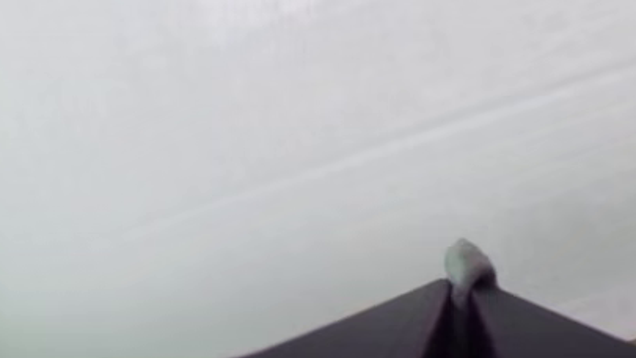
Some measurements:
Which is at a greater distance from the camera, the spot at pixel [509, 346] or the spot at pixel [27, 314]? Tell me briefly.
Probably the spot at pixel [27, 314].
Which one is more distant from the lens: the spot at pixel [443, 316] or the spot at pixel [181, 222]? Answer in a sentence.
The spot at pixel [181, 222] lies farther out.
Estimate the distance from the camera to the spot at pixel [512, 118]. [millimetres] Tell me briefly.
Around 379 mm.
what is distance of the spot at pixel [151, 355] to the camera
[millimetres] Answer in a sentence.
I'd estimate 577 mm.
